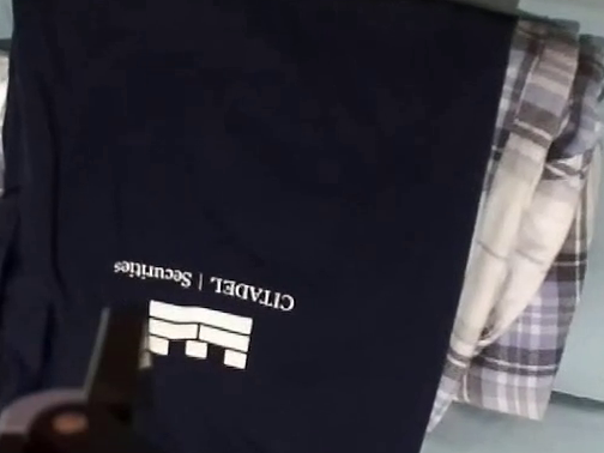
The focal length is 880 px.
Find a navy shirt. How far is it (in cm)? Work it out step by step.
Position in the image: (252, 114)
Edge pixels: (7, 173), (461, 279)
Apparent span = sqrt((461 - 7)^2 + (279 - 173)^2) = 466 px
Actual span ≈ 20.4 cm
Distance = focal length * actual span / apparent span = 880 * 20.4 / 466 = 38.5 cm
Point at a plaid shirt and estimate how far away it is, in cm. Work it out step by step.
Position in the image: (524, 278)
Edge pixels: (494, 409), (575, 31)
Apparent span = sqrt((575 - 494)^2 + (409 - 31)^2) = 387 px
Actual span ≈ 18.1 cm
Distance = focal length * actual span / apparent span = 880 * 18.1 / 387 = 41.2 cm
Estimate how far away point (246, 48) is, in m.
0.36
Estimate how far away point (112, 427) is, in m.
0.12
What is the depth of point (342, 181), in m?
0.38
